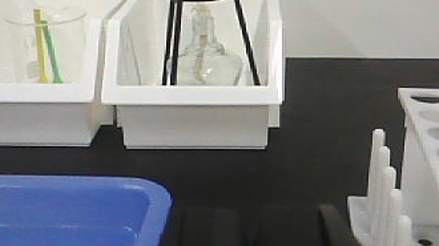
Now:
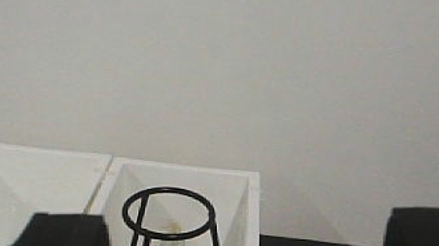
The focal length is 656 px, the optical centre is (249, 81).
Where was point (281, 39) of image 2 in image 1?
out of view
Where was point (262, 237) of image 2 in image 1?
[286, 59]
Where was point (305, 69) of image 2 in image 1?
out of view
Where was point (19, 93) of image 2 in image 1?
out of view
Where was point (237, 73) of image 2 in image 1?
out of view
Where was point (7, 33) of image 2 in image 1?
out of view
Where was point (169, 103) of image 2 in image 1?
out of view
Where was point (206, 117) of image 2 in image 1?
out of view
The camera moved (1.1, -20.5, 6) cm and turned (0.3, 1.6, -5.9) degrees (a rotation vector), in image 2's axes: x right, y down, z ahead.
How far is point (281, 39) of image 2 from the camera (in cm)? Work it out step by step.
Match in image 1: out of view, so can't triangulate
Depth by eye ≈ 70.6 cm
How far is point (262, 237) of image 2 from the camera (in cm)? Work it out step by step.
Match in image 1: (286, 59)
Lens distortion: small
With the camera's turn undone = (286, 59) rotated by (-0.3, -1.6, 5.9) degrees = (270, 65)
Parallax in y = 65 − 237 = -172 px
Pixels from centre = 65 − 81 = -16 px
Depth = (focal length × move down − pixels from centre × move ahead) ÷ parallax = (656 × (-20.5) − (-16) × 6) ÷ (-172) = (-13448 − (-96)) ÷ (-172) = -13352 ÷ (-172) = 77.6 cm
